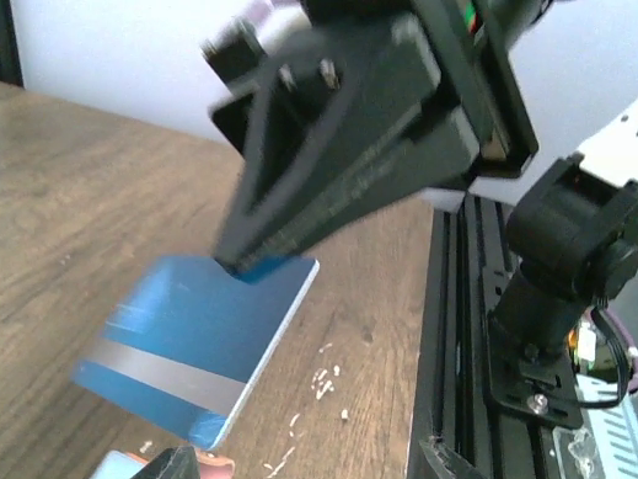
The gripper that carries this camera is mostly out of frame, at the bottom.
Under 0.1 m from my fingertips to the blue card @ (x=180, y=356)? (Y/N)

Y

